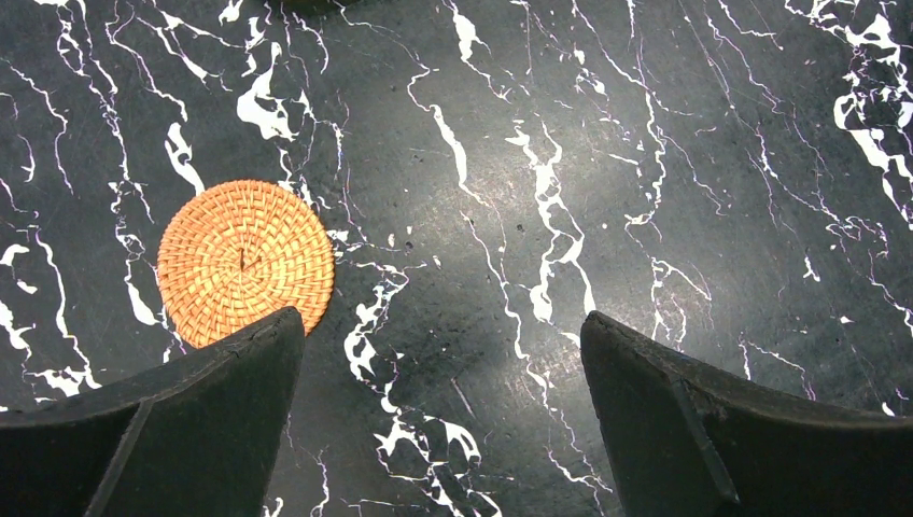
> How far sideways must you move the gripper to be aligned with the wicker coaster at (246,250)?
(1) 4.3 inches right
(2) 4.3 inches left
(2) 4.3 inches left
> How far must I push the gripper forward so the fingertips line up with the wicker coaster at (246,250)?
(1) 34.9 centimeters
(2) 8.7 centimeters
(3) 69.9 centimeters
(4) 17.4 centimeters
(2) 8.7 centimeters
